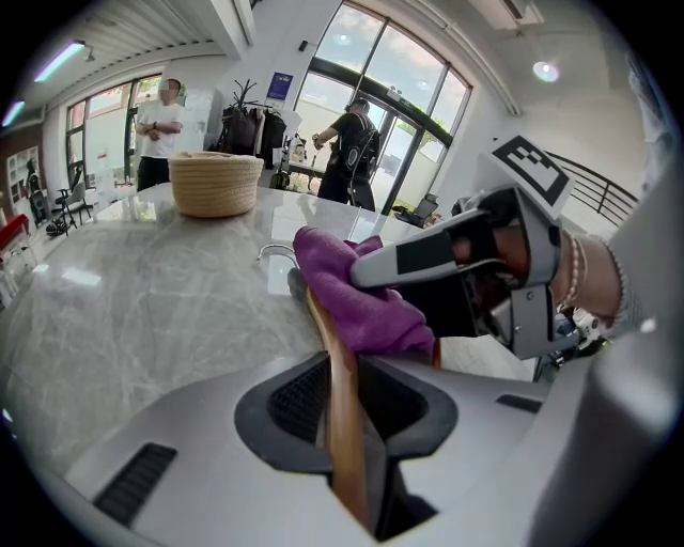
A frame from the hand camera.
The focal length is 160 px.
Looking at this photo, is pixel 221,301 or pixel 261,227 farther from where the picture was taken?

Pixel 261,227

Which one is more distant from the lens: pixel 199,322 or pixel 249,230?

Pixel 249,230

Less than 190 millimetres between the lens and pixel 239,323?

Yes

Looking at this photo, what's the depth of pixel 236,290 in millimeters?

132 millimetres

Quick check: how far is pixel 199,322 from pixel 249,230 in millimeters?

164 millimetres

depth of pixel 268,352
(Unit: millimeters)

101 millimetres

